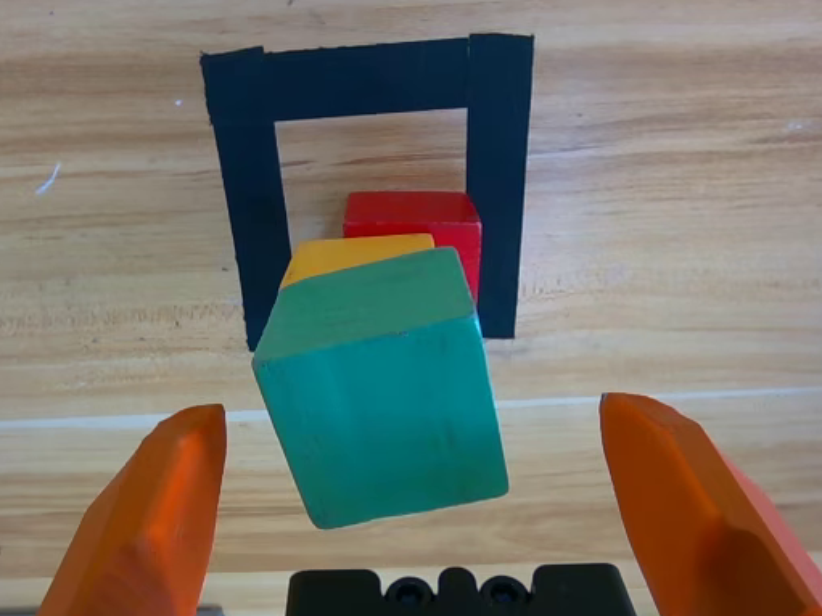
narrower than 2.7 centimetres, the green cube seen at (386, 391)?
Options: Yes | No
No
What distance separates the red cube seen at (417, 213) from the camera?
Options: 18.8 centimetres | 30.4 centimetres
18.8 centimetres
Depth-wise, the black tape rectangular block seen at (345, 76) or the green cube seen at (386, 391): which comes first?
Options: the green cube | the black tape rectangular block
the green cube
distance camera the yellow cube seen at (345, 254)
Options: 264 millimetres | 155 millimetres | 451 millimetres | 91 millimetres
155 millimetres
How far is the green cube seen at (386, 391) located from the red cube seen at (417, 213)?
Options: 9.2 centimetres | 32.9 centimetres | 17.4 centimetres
9.2 centimetres
